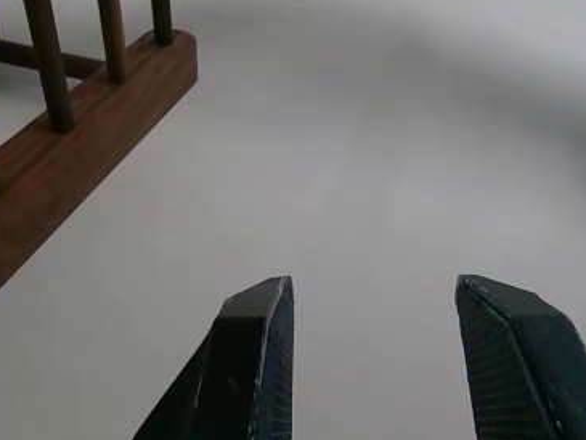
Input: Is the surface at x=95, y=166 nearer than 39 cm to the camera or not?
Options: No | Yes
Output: Yes
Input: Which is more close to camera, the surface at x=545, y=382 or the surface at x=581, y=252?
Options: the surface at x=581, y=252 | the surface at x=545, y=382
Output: the surface at x=545, y=382
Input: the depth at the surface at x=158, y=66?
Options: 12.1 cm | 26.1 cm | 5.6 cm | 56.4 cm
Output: 26.1 cm
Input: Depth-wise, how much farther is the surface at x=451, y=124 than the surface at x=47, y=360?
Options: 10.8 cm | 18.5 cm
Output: 10.8 cm
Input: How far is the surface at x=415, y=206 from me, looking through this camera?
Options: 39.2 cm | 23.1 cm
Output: 23.1 cm
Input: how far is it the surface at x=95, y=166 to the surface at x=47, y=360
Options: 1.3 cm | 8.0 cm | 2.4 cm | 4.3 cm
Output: 8.0 cm
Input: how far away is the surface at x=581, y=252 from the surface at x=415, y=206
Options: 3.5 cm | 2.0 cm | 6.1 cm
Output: 6.1 cm
